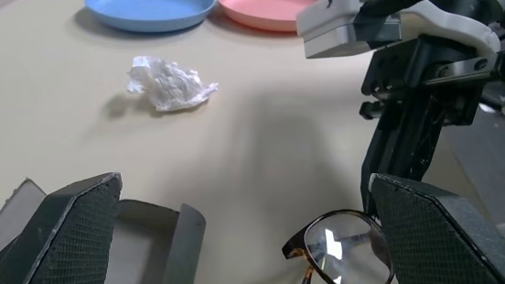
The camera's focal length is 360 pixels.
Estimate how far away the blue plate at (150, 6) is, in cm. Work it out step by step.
Physical size ≈ 18.4 cm
Edge pixels: (86, 6), (213, 6)
Size in pixels = 213 − 86 = 127 px
Depth = focal length × physical size / size in pixels = 360 × 18.4 / 127 = 52.2 cm
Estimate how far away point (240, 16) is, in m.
0.515
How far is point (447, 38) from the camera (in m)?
0.195
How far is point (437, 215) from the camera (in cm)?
7.3
